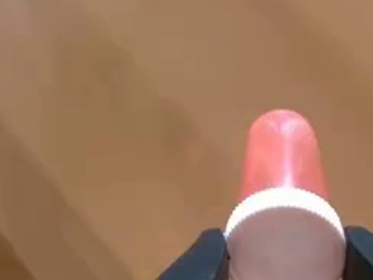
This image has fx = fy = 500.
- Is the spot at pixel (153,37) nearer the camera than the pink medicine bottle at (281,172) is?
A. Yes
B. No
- B
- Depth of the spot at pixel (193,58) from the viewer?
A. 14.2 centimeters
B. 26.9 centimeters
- B
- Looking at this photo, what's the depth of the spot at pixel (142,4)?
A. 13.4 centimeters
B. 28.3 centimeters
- B
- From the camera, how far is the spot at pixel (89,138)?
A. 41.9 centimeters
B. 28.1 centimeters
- B
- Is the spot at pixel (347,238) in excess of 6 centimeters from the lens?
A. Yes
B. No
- A
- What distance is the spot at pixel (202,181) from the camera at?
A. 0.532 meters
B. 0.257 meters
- B
